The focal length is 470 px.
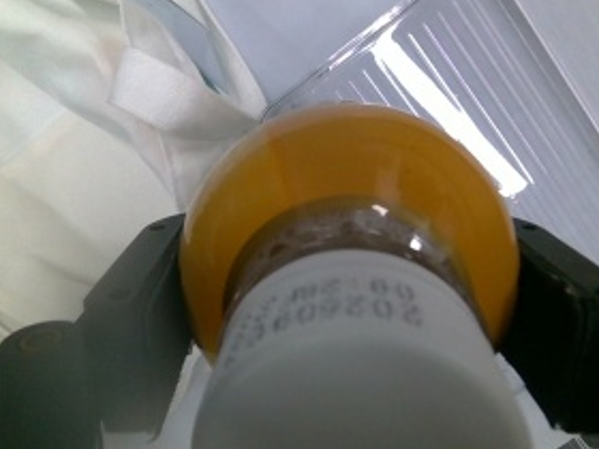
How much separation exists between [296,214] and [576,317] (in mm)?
47

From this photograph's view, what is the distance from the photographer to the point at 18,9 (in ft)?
0.700

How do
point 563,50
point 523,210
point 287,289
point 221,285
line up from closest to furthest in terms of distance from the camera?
point 287,289
point 221,285
point 563,50
point 523,210

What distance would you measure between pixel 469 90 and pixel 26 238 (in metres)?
0.300

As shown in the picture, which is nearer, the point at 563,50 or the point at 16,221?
the point at 563,50

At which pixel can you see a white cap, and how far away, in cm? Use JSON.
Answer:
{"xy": [356, 388], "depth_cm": 5.4}

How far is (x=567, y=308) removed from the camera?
0.075m

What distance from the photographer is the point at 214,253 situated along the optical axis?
8.2 centimetres

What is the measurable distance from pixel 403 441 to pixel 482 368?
1.3 centimetres

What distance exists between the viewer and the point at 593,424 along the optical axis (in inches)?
3.01

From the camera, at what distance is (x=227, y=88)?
263 millimetres

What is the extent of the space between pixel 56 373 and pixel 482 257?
0.229 feet

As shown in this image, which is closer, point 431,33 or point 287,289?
point 287,289

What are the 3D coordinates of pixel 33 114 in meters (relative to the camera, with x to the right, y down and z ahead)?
(-0.172, -0.071, 0.296)

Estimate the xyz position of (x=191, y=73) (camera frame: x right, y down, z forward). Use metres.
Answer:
(-0.054, -0.076, 0.232)

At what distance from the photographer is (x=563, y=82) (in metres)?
0.271

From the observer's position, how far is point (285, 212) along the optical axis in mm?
78

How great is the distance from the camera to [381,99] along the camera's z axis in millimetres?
280
